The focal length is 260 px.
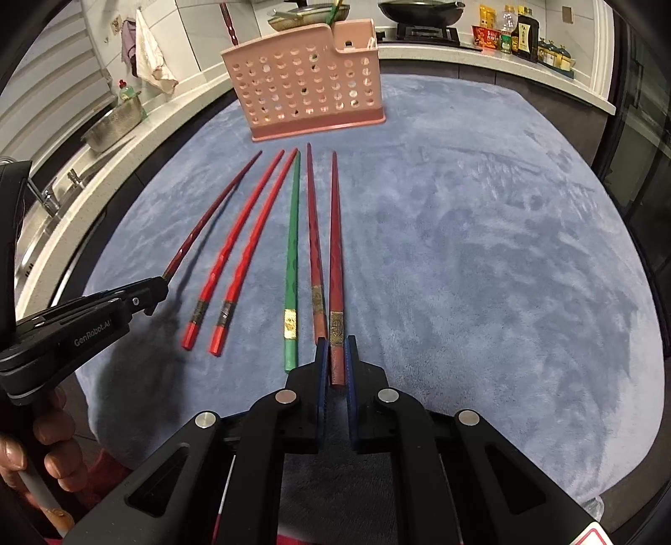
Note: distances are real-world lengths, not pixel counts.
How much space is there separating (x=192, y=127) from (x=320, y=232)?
1.878 ft

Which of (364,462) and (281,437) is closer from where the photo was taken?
(281,437)

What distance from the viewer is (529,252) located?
6.22 inches

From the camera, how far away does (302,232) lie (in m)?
0.204

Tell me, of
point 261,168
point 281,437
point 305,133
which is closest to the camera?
point 281,437

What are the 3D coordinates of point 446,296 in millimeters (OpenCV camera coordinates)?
(69, 9, 155)

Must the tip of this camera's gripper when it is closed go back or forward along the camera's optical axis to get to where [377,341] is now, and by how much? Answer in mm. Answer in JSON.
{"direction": "forward", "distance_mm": 19}

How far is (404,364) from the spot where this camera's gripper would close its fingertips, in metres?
0.039

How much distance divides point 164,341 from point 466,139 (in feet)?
1.227

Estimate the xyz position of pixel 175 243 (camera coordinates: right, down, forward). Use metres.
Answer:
(-0.169, -0.040, 0.232)

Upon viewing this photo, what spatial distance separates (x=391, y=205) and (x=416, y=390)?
5.67 inches

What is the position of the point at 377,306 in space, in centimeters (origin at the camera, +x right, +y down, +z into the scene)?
(2.5, 1.5, 16.0)

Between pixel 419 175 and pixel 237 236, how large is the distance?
17.5cm

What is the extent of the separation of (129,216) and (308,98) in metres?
0.319

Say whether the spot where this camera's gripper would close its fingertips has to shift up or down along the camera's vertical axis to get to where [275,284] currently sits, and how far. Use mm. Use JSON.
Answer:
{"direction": "up", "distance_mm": 35}

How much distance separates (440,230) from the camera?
18.2 cm

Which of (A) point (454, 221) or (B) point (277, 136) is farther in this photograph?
(B) point (277, 136)

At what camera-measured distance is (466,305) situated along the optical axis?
0.486 feet

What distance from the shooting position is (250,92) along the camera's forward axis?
25.1cm

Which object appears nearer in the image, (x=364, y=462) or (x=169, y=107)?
(x=364, y=462)

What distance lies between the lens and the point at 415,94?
1.128ft

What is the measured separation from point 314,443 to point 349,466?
7.3cm

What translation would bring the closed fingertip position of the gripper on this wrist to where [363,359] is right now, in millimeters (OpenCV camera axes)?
(14, 8, 15)

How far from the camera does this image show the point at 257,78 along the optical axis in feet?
0.763

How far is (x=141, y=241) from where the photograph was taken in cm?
25.2

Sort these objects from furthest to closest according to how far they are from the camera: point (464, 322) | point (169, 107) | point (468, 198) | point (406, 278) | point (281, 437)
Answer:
point (169, 107) > point (468, 198) > point (406, 278) > point (464, 322) > point (281, 437)

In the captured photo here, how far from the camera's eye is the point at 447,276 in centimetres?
16.1
